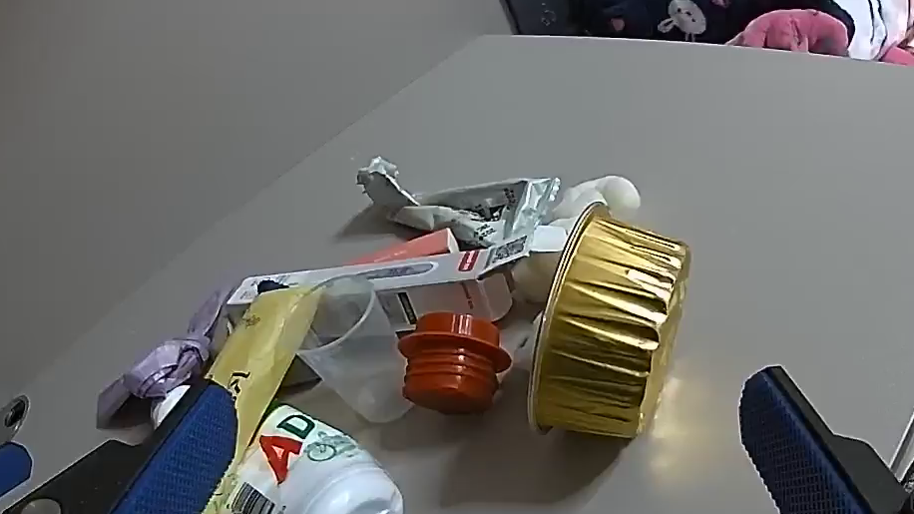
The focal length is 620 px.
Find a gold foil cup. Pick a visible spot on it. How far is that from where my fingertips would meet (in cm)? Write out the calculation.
Where the fingertips would meet: pixel (493, 376), depth ≈ 12.9 cm
Gold foil cup: pixel (605, 343), depth ≈ 17.1 cm
Ahead = object depth − fingertip depth = 17.1 − 12.9 = 4.2 cm
Right of the fingertips ≈ 3.2 cm
Down from the fingertips ≈ 0.3 cm
Straight-line distance = √(ahead² + right² + down²) = √(4.2² + 3.2² + 0.3²) = 5.3 cm
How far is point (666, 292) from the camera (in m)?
0.18
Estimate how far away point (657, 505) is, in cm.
18.2
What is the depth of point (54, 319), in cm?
41.6
